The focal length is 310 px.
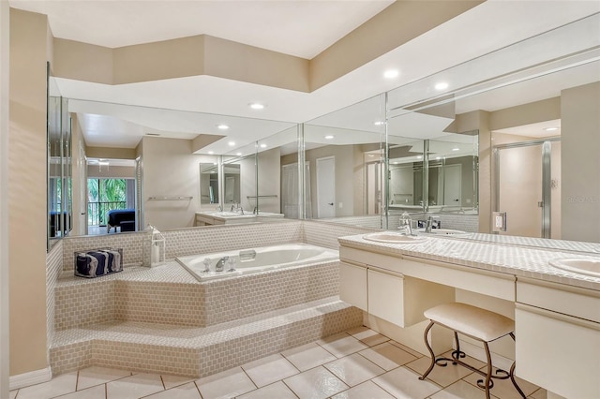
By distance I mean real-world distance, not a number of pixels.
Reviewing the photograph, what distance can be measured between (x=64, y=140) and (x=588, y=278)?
11.6 ft

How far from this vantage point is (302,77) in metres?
2.81

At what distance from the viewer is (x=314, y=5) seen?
202cm

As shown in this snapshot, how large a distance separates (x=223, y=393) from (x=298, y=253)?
1.93 m

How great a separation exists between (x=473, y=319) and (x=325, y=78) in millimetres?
2078

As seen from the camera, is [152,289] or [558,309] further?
[152,289]

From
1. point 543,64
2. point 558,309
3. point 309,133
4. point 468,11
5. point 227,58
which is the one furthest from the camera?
point 309,133

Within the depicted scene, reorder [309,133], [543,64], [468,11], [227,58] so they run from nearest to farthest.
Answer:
[468,11]
[543,64]
[227,58]
[309,133]

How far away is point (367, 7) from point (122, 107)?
2.45 m

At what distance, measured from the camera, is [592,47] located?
68.2 inches

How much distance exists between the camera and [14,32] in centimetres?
195

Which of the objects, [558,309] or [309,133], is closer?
[558,309]

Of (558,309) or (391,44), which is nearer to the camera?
(558,309)

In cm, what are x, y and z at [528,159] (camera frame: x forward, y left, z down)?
(204, -149, -26)

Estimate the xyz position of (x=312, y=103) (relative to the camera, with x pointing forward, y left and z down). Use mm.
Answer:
(3211, -130, -986)

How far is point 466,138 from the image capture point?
2.42 metres

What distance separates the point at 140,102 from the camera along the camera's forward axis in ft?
10.0

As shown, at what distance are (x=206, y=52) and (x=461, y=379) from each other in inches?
115

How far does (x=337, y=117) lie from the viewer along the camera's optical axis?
3697 millimetres

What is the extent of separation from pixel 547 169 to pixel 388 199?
4.33ft

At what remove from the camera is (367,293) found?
7.77 feet

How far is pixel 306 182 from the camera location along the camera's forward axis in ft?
13.7

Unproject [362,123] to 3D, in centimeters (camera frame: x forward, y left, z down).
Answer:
(342, -68, -83)
